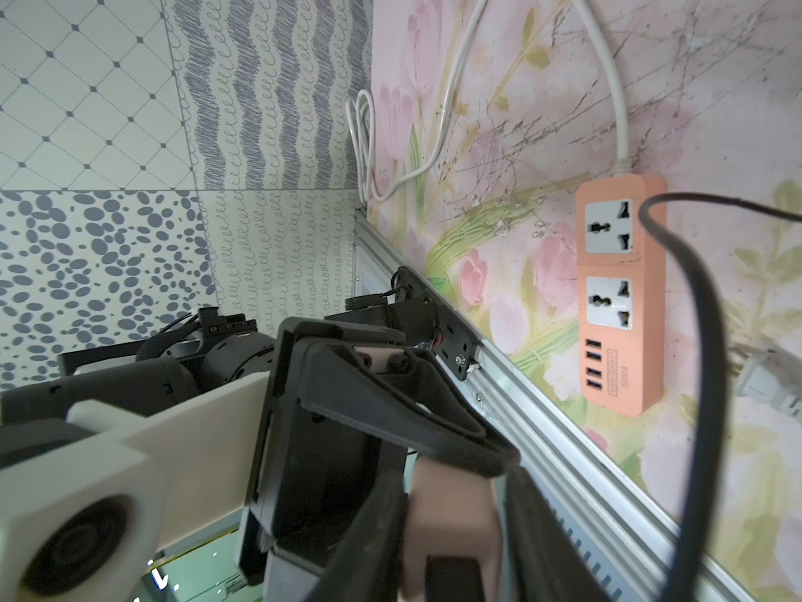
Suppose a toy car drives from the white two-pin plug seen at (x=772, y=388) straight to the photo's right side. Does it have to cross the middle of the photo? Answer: No
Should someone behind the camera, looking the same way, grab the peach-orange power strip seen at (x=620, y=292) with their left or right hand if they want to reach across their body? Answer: Left
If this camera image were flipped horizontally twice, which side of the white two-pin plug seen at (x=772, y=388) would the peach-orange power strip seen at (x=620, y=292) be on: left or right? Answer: Left
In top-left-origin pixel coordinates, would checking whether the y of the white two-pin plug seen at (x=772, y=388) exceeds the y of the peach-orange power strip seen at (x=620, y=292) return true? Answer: Yes
